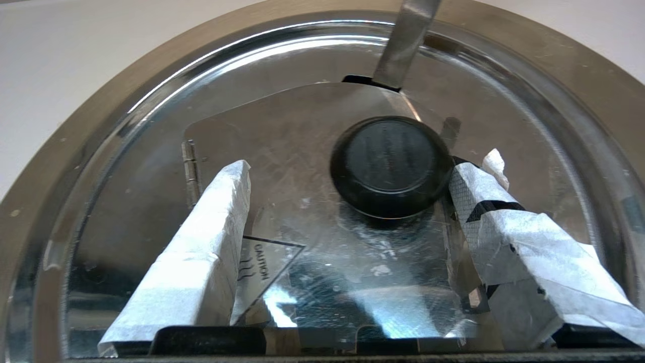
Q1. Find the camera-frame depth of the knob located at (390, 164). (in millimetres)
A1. 110 millimetres

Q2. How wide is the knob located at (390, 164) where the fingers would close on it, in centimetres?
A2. 3.9 centimetres

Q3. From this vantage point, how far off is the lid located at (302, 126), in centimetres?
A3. 14.6 centimetres

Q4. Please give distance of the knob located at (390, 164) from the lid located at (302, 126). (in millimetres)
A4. 52 millimetres

